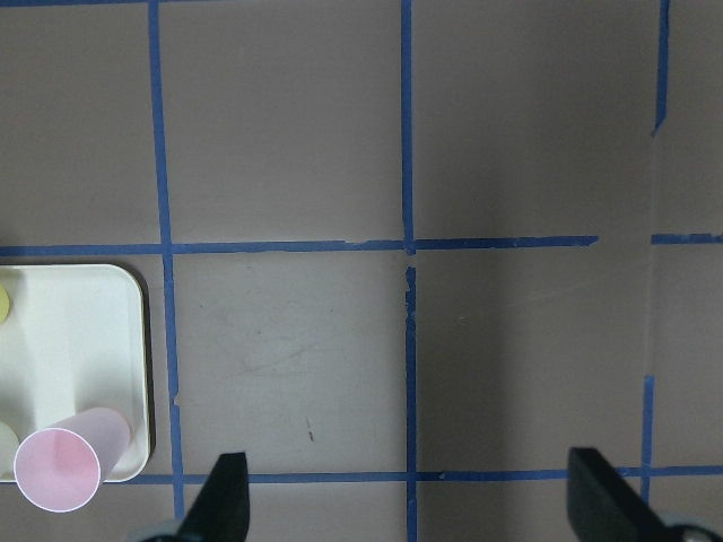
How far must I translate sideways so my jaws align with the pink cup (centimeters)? left 28.6 centimetres
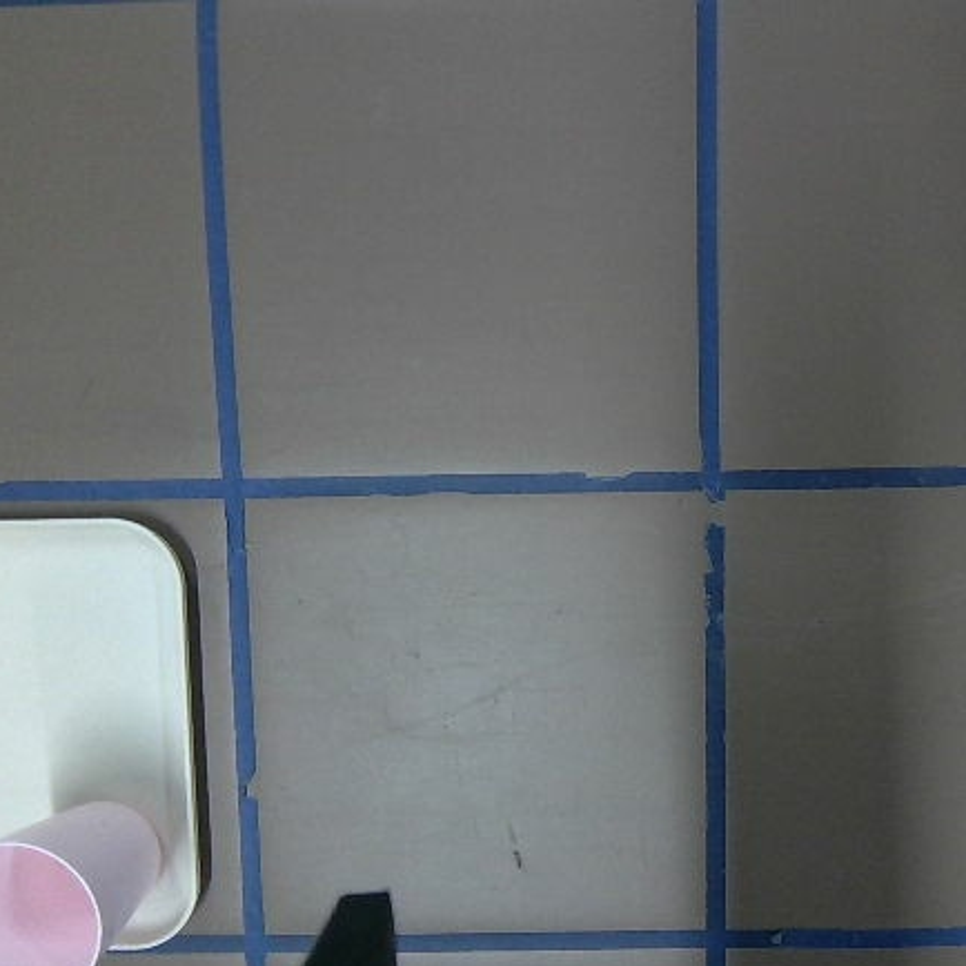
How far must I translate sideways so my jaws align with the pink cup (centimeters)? left 28.7 centimetres
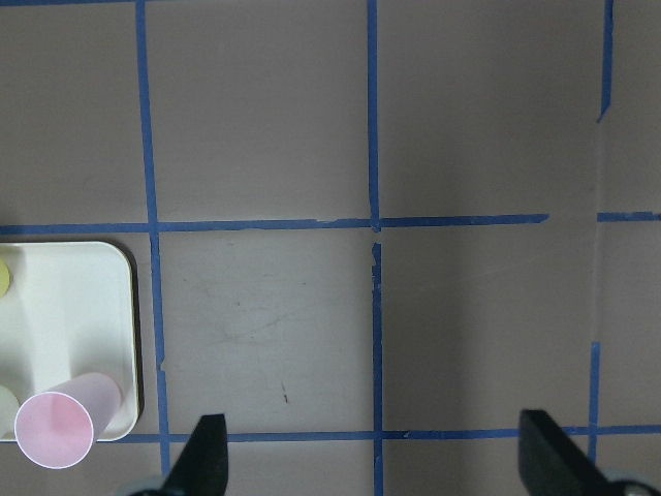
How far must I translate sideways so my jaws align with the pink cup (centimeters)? left 28.5 centimetres
